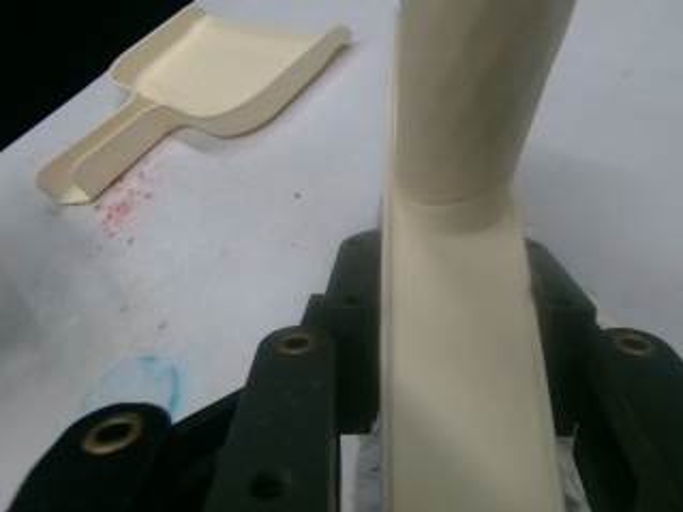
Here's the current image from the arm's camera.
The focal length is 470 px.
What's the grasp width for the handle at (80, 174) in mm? 30
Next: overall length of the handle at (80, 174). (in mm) 84
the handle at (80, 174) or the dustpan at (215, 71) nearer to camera handle
